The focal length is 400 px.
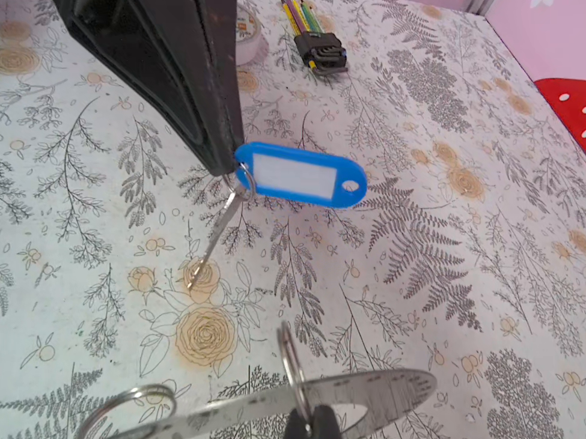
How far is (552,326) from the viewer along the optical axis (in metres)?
0.357

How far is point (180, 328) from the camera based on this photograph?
0.275 metres

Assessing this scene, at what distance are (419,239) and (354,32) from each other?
1.046 feet

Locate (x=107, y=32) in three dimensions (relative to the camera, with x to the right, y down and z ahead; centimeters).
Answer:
(-6.8, -6.5, 15.0)

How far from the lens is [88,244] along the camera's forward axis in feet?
0.954

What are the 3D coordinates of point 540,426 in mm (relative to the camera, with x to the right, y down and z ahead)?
(187, 145, 302)

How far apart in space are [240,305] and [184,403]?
0.068 m

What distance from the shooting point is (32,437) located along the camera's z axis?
22.6cm

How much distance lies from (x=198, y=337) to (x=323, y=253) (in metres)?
0.117

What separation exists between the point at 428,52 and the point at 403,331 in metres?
0.423

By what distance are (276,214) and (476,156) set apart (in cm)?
27.0

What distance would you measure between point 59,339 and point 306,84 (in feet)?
1.089

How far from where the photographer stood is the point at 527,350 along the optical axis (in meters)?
0.337

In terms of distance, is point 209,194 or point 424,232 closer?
point 209,194

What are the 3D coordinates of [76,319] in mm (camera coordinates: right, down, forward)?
(-135, 58, 263)

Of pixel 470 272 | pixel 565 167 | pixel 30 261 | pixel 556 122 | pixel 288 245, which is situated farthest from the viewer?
pixel 556 122

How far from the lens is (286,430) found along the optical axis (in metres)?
0.086

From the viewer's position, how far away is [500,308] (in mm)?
354

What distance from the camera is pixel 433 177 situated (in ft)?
1.400

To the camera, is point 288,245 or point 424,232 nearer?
point 288,245

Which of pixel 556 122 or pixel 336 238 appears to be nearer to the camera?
pixel 336 238

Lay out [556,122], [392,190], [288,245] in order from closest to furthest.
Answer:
1. [288,245]
2. [392,190]
3. [556,122]

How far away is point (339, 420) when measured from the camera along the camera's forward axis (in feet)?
0.883
